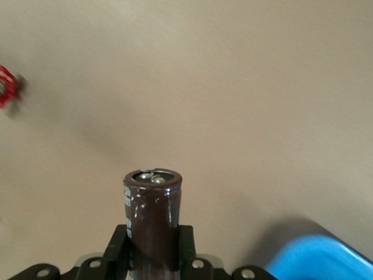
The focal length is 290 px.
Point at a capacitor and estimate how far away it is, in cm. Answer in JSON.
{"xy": [152, 233], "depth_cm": 14.1}
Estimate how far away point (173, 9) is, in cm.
29.1
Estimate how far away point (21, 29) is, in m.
0.328
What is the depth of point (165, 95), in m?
0.303
